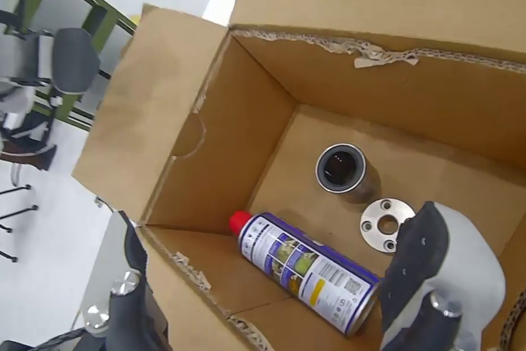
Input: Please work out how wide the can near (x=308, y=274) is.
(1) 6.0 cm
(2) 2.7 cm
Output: 1
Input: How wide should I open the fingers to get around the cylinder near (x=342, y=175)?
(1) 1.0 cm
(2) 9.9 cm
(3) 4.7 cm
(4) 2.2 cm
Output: 3
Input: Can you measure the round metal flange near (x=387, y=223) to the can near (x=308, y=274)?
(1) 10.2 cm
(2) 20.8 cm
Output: 1
